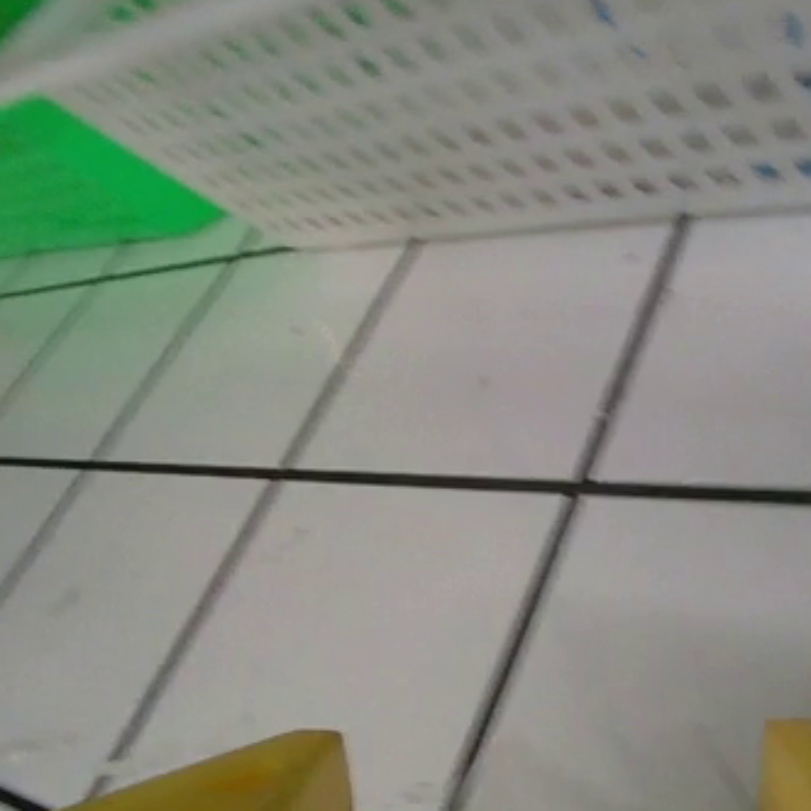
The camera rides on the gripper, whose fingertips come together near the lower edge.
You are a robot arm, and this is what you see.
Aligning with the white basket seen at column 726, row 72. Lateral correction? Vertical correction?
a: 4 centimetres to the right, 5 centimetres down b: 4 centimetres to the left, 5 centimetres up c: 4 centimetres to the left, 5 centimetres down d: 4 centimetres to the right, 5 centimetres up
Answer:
d
